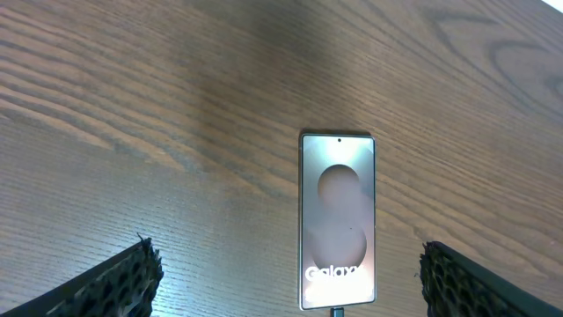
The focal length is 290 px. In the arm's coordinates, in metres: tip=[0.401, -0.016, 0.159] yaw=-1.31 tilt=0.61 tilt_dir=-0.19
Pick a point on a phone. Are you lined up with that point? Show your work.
Phone: pixel (337, 154)
Where the gripper would land if it went straight down: (228, 212)
Offset right in the picture ≈ 0.099 m
Offset up in the picture ≈ 0.054 m
Picture right, in the arm's axes = (cos(yaw), sin(yaw)) = (cos(-1.31), sin(-1.31)) = (0.258, -0.966)
Picture up, in the arm's axes = (-sin(yaw), cos(yaw)) = (0.966, 0.258)
Move = offset right × picture right + offset up × picture up = 0.099 × (0.258, -0.966) + 0.054 × (0.966, 0.258) = (0.078, -0.082) m
New position = tip + move = (0.401, -0.016) + (0.078, -0.082) = (0.479, -0.098) m
Length of the move = √(0.078² + (-0.082)²) = 0.113 m
Lined up (within 0.02 m)? 0.113 ≥ 0.02, so no
